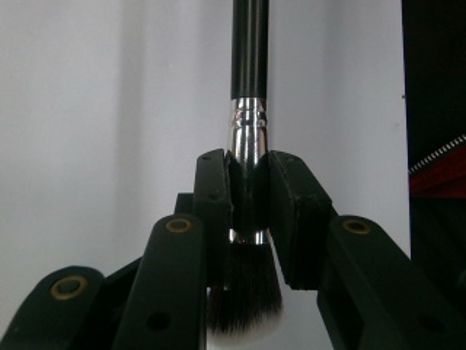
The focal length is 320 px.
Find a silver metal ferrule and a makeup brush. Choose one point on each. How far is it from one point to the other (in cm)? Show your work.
Silver metal ferrule: at (248, 171), depth ≈ 9.4 cm
Makeup brush: at (243, 302), depth ≈ 8.9 cm
Gap in the image plane ≈ 3.7 cm
Depth gap = 9.4 − 8.9 = 0.5 cm
Distance = √(gap in the image plane² + depth gap²) = √(3.7² + 0.5²) = 3.7 cm
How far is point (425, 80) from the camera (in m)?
0.205
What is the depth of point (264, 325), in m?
0.090
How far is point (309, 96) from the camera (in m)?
0.198
